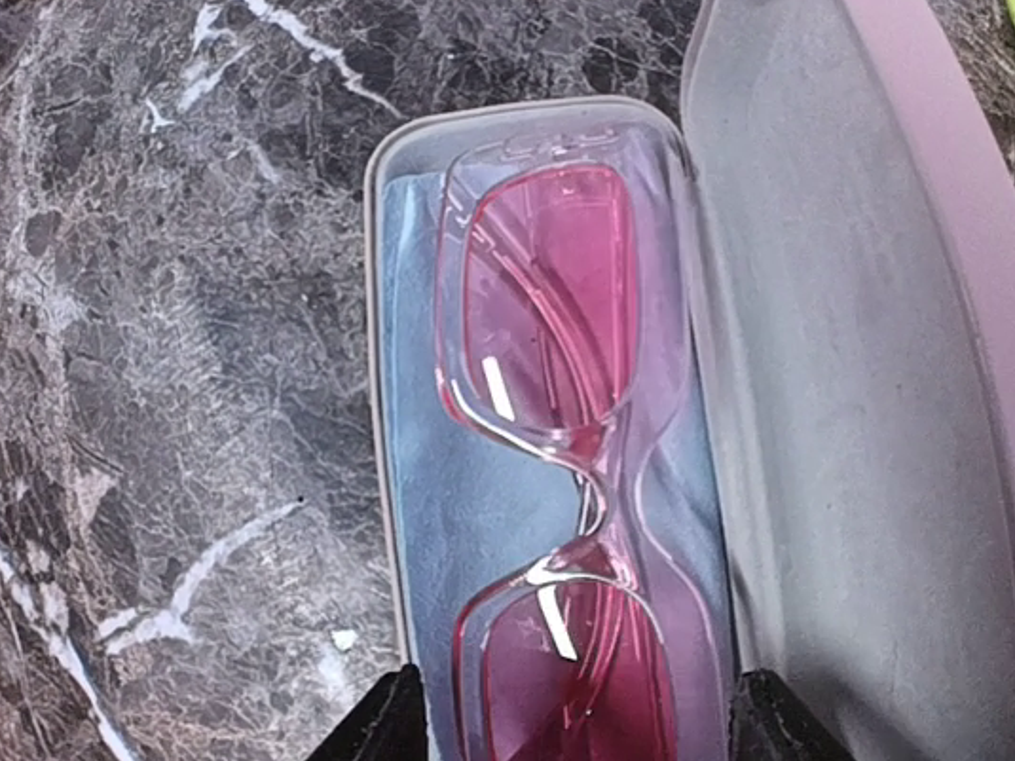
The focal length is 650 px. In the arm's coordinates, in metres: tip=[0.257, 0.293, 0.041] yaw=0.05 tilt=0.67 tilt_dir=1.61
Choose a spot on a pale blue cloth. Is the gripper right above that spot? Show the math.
Pale blue cloth: at (482, 507)
Going straight down, the gripper lands at: (578, 682)
Error right in the picture ≈ -0.017 m
Error up in the picture ≈ 0.032 m
Picture right, in the arm's axes = (cos(yaw), sin(yaw)) = (cos(0.05), sin(0.05)) = (0.999, 0.050)
Picture up, in the arm's axes = (-sin(yaw), cos(yaw)) = (-0.050, 0.999)
Move = error right · picture right + error up · picture up = -0.017 · (0.999, 0.050) + 0.032 · (-0.050, 0.999) = (-0.019, 0.031) m
New position = tip + move = (0.257, 0.293) + (-0.019, 0.031) = (0.238, 0.324) m
Length of the move = √((-0.019)² + 0.031²) = 0.036 m
Lined up (within 0.02 m)? 0.036 ≥ 0.02, so no
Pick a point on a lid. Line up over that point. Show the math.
Lid: at (907, 477)
Going straight down, the gripper lands at: (578, 682)
Error right in the picture ≈ 0.038 m
Error up in the picture ≈ 0.033 m
Picture right, in the arm's axes = (cos(yaw), sin(yaw)) = (cos(0.05), sin(0.05)) = (0.999, 0.050)
Picture up, in the arm's axes = (-sin(yaw), cos(yaw)) = (-0.050, 0.999)
Move = error right · picture right + error up · picture up = 0.038 · (0.999, 0.050) + 0.033 · (-0.050, 0.999) = (0.036, 0.035) m
New position = tip + move = (0.257, 0.293) + (0.036, 0.035) = (0.293, 0.328) m
Length of the move = √(0.036² + 0.035²) = 0.050 m
Lined up before the move (within 0.02 m)? 0.050 ≥ 0.02, so no
